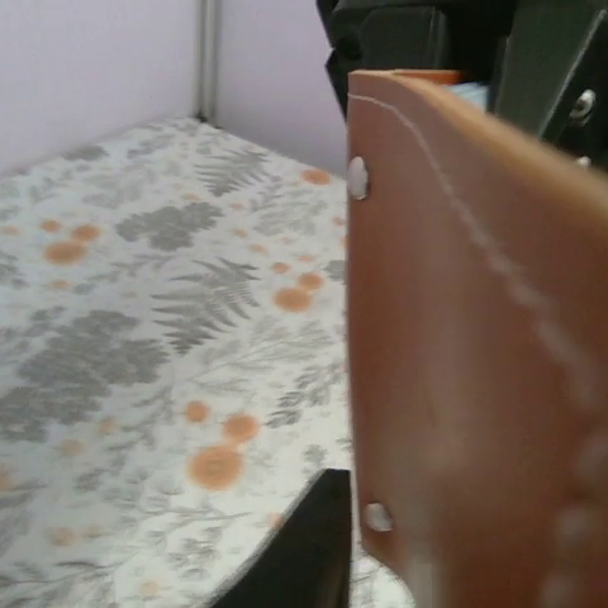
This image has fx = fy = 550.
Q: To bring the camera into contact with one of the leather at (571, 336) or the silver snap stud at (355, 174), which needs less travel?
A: the leather
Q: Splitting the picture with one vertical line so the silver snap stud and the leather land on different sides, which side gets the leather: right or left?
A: right
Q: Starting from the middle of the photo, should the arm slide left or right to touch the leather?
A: right
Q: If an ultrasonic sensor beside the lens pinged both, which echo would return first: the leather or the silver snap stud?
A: the leather
